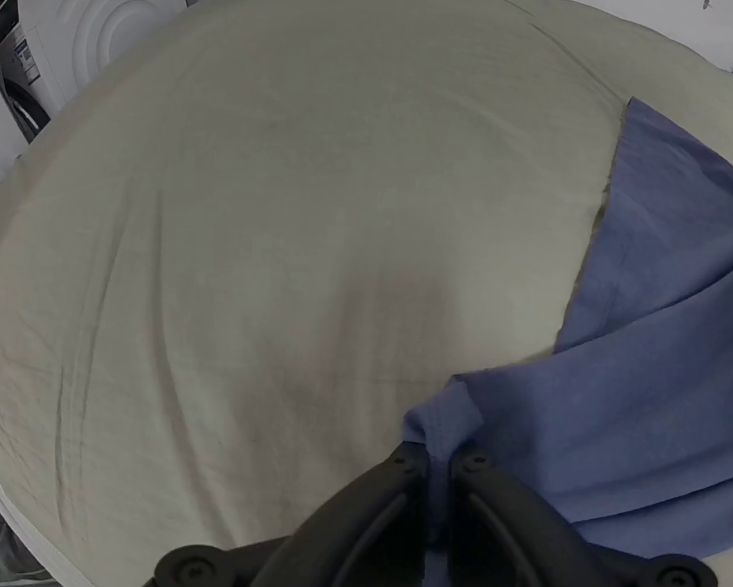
[INFO] far object the spot at (255,372) vs the spot at (304,25): the spot at (304,25)
[INFO] the spot at (520,252) z distance from camera: 5.8 in
[INFO] the spot at (219,108) distance from lens: 9.7 in
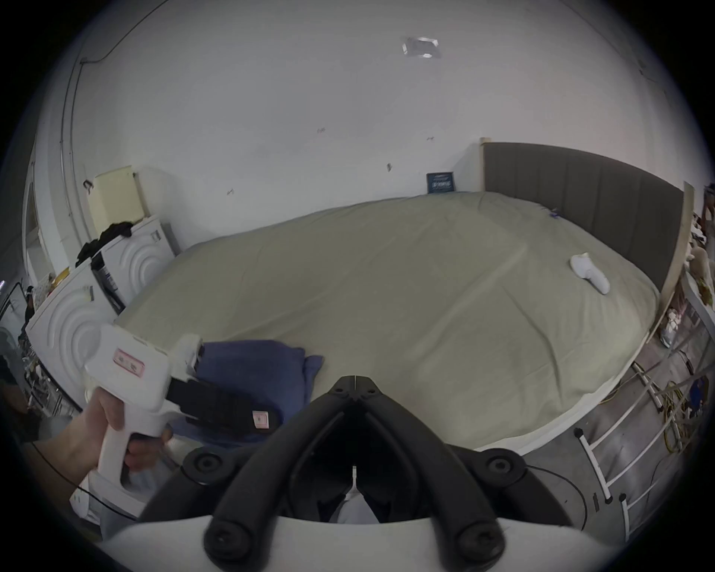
[INFO] far object the spot at (435,158) vs the spot at (289,242): the spot at (435,158)
[INFO] the spot at (489,131) z distance from camera: 36.6 in
[INFO] the spot at (339,410) distance from lens: 3.0 in
